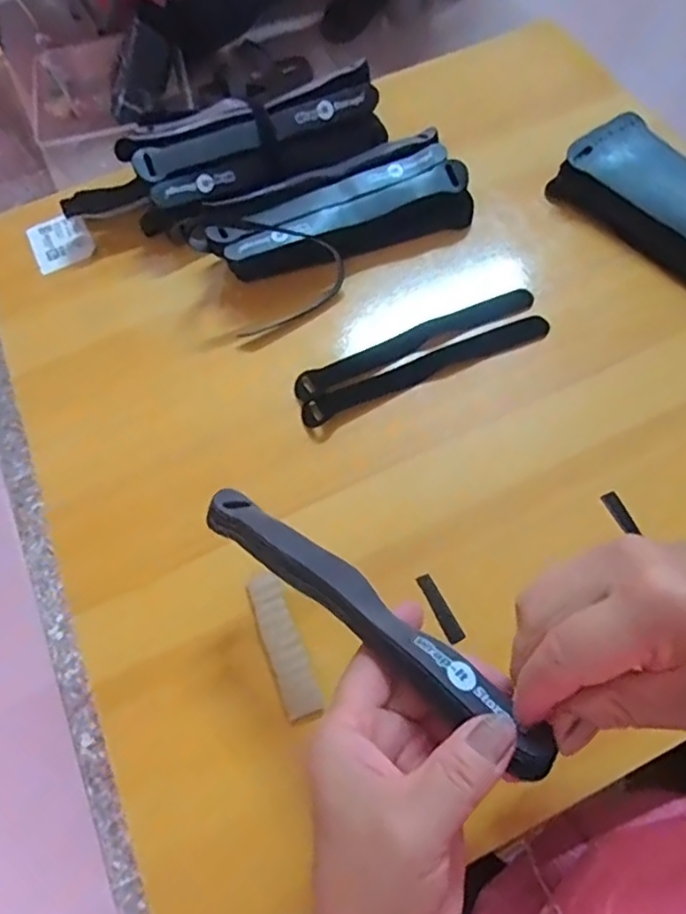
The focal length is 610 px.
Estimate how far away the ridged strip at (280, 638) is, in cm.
36.3
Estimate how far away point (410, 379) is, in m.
0.443
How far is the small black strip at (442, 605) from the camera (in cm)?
37.1
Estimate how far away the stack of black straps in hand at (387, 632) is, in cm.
27.5
